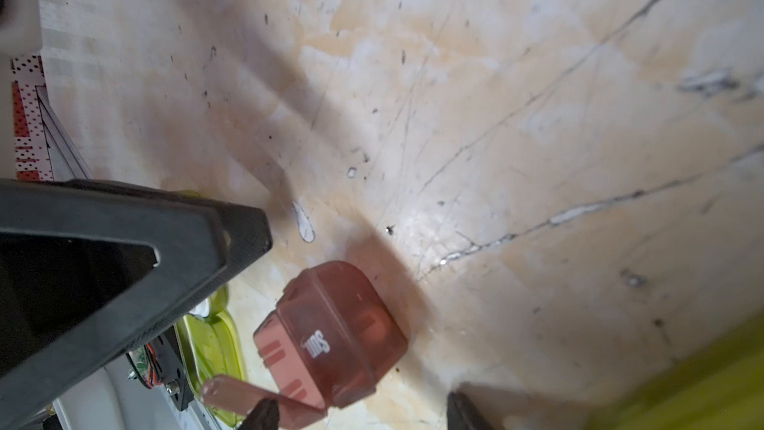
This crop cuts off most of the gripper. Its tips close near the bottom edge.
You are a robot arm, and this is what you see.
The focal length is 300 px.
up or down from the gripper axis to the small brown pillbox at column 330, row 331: up
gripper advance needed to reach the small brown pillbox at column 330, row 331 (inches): 0.4
